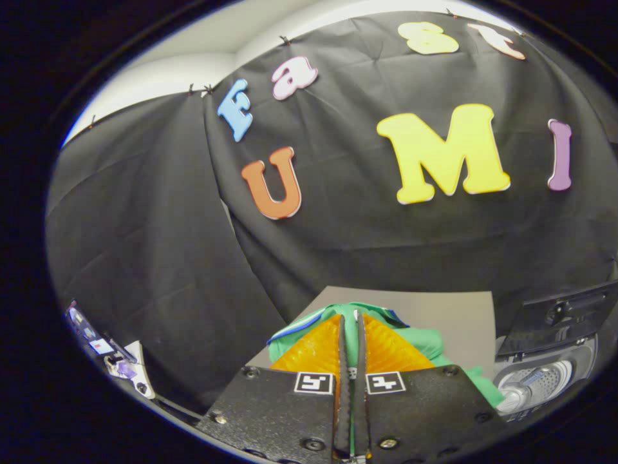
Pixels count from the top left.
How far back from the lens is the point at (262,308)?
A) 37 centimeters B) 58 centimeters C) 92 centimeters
C)
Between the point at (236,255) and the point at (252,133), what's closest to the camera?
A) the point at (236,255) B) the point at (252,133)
B)
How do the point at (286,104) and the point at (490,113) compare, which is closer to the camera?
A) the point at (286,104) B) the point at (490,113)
B)
